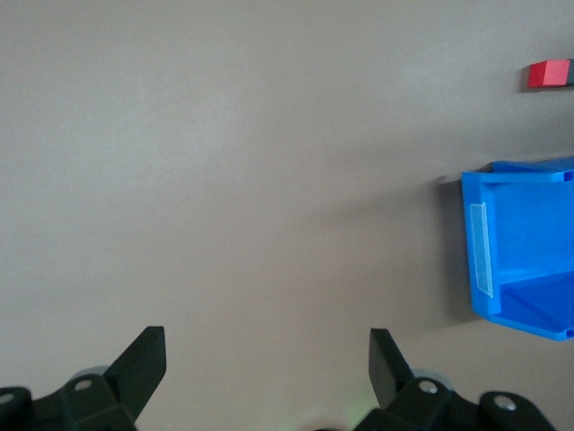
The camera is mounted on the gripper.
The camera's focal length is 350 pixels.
Give the 3D distance separating the point at (530, 188) and the point at (217, 70). Tell me briefly.
21.5 inches or so.
How far are the point at (530, 194) and the point at (425, 128) from each other? Tell me briefly.
8.5 inches
Give me the depth of the point at (201, 188). Answer in a sentence.
I'd say 22.6 inches.
distance from camera to the point at (530, 188)? Tell me briefly.
Somewhere near 22.8 inches.
From the camera, how far is the point at (425, 128)? Answer in a sentence.
Its depth is about 21.9 inches.
What depth would a depth sensor at the camera report for the point at (530, 194)? Tell me briefly.
Roughly 22.9 inches from the viewpoint.
How far into the scene is the point at (405, 21), counting from the camera? Answer in a sentence.
It's about 20.7 inches away.
distance camera the point at (217, 70)
Tell me briefly.
21.0 inches, roughly.
